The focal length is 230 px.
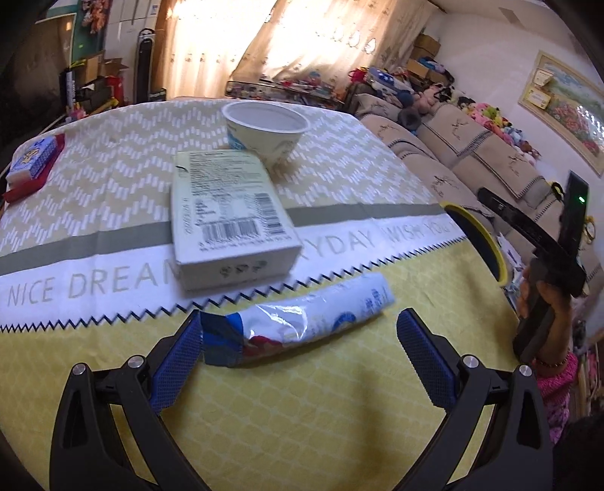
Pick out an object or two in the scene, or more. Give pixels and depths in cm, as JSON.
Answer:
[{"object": "box", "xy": [227, 213], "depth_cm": 13.5}, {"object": "white cup", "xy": [264, 130], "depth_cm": 18.4}]

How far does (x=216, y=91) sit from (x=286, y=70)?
0.835m

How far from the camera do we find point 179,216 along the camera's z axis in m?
0.124

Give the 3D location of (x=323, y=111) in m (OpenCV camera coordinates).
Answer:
(0.043, -0.251, 0.369)

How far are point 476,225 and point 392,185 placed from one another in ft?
1.189

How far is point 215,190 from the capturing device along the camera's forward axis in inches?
5.71

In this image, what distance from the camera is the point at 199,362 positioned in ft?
0.345

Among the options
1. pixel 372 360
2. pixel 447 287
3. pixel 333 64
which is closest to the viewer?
pixel 372 360

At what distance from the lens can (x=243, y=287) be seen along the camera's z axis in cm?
14.3

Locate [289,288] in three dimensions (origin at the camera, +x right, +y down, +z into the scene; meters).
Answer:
(-0.007, 0.026, 0.153)

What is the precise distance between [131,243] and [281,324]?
121 millimetres

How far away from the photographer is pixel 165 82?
1753mm

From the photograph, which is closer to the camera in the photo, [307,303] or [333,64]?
[307,303]

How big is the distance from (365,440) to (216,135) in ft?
1.086

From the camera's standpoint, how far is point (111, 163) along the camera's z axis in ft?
0.569

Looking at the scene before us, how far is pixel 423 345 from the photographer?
0.079 metres

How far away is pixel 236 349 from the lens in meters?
0.099

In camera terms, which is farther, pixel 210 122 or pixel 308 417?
pixel 210 122
